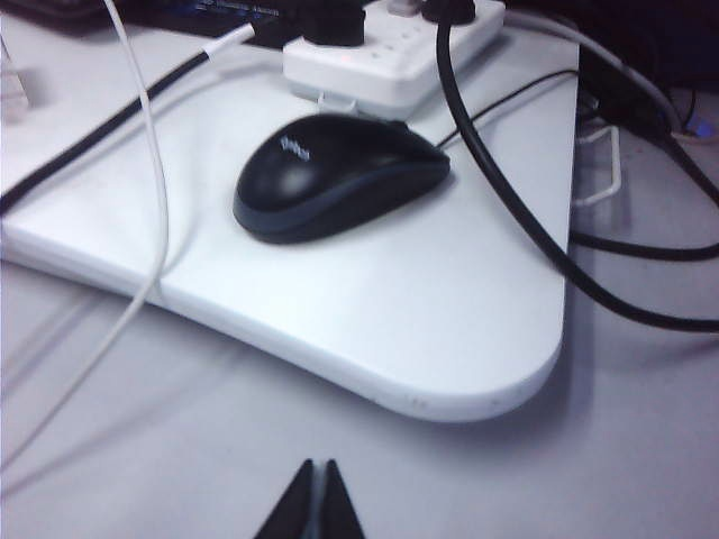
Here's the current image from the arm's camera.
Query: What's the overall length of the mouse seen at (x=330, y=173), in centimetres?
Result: 9.4 centimetres
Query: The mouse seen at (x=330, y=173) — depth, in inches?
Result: 8.4 inches
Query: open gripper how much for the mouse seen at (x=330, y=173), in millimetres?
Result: 54 millimetres
